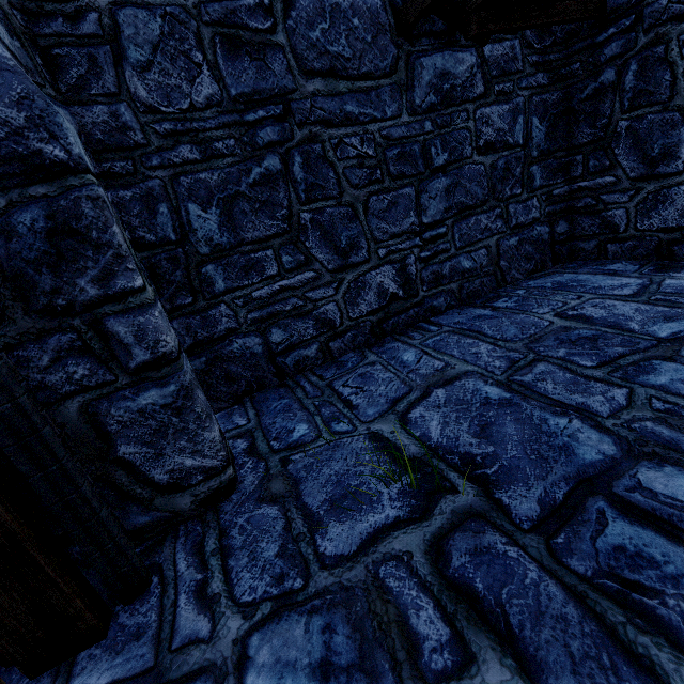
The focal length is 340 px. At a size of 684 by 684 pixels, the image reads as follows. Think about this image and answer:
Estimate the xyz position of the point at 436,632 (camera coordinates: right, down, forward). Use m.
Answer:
(0.40, 1.23, 1.45)

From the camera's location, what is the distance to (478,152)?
4.49 m

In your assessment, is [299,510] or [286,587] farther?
[299,510]

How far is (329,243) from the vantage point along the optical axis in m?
4.02

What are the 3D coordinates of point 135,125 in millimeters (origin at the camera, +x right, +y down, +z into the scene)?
(-1864, -1950, 3082)

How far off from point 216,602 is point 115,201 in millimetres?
3229

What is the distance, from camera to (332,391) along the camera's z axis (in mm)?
3637

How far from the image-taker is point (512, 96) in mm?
4492

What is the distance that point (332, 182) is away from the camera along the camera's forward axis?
3869 millimetres

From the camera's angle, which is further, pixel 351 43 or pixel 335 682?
pixel 351 43

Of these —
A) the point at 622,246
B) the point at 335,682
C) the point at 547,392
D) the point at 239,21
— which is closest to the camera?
the point at 335,682

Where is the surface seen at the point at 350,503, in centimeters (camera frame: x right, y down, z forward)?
(5, 104, 220)

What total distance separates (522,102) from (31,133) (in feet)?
17.5

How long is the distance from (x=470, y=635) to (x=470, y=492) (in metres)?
0.74

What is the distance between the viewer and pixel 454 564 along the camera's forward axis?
1.69 metres

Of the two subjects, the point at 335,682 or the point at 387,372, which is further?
the point at 387,372

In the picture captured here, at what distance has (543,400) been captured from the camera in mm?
2621

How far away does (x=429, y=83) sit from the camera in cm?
402

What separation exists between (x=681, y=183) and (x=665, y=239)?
68 cm

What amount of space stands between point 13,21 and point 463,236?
4701 mm

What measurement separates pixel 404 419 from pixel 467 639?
1569mm

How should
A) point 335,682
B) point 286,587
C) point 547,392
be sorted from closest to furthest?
point 335,682
point 286,587
point 547,392

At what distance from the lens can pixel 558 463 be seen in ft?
6.77
